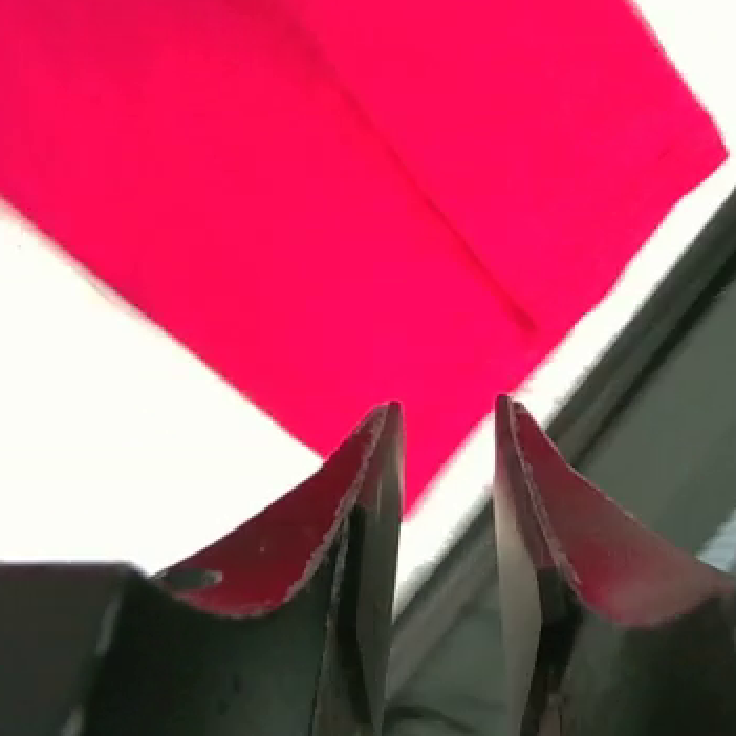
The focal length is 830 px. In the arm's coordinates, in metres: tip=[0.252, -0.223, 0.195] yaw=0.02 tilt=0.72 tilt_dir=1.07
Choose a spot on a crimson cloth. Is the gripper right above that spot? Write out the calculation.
Crimson cloth: at (302, 70)
Spot straight below the gripper: (255, 249)
Gap right in the picture ≈ 0.022 m
Gap up in the picture ≈ 0.065 m
Picture right, in the arm's axes = (cos(yaw), sin(yaw)) = (cos(0.02), sin(0.02)) = (1.000, 0.020)
Picture up, in the arm's axes = (-sin(yaw), cos(yaw)) = (-0.020, 1.000)
Move = gap right * picture right + gap up * picture up = 0.022 * (1.000, 0.020) + 0.065 * (-0.020, 1.000) = (0.021, 0.065) m
Goal = tip + move = (0.252, -0.223) + (0.021, 0.065) = (0.273, -0.158) m
Distance to move = sqrt(0.021^2 + 0.065^2) = 0.068 m
Lined up (within 0.02 m)? 0.068 >= 0.02, so no
